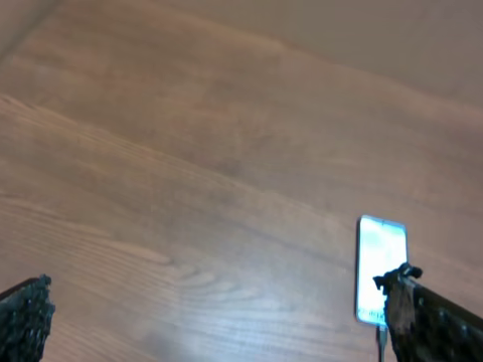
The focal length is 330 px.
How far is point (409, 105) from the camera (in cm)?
66.3
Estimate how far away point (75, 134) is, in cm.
55.8
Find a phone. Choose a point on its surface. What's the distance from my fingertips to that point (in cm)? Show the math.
Where the fingertips would meet: pixel (204, 297), depth ≈ 9.5 cm
Phone: pixel (381, 256), depth ≈ 49.8 cm
Ahead = object depth − fingertip depth = 49.8 − 9.5 = 40.3 cm
Right of the fingertips ≈ 26.8 cm
Down from the fingertips ≈ 8.2 cm
Total distance = √(ahead² + right² + down²) = √(40.3² + 26.8² + 8.2²) = 49.1 cm
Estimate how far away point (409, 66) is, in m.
0.673
